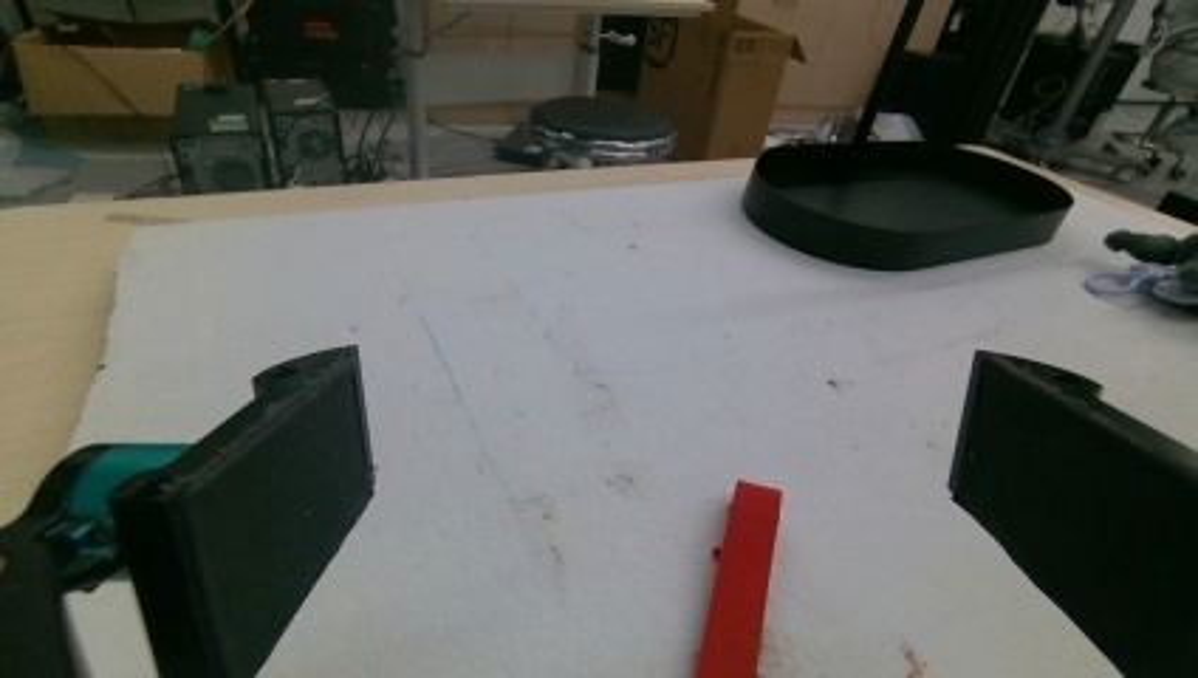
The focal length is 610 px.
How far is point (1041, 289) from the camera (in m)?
0.42
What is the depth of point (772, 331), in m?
0.33
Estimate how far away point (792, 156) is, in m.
0.51
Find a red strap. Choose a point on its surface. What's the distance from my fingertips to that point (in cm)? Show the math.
Where the fingertips would meet: pixel (655, 373), depth ≈ 11.2 cm
Red strap: pixel (741, 574), depth ≈ 19.1 cm
Forward = object depth - fingertip depth = 19.1 - 11.2 = 7.9 cm
Right of the fingertips ≈ 3.5 cm
Down from the fingertips ≈ 6.8 cm
Straight-line distance = √(forward² + right² + down²) = √(7.9² + 3.5² + 6.8²) = 11.0 cm
